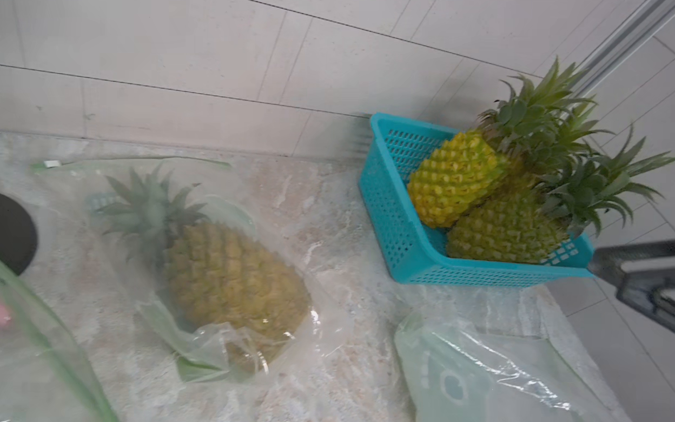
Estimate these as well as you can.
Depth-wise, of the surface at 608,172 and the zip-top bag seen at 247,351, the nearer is the zip-top bag seen at 247,351.
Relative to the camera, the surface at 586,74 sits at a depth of 73.5 cm.
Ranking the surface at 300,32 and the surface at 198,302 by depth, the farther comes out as the surface at 300,32.
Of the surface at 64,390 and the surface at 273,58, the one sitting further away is the surface at 273,58.
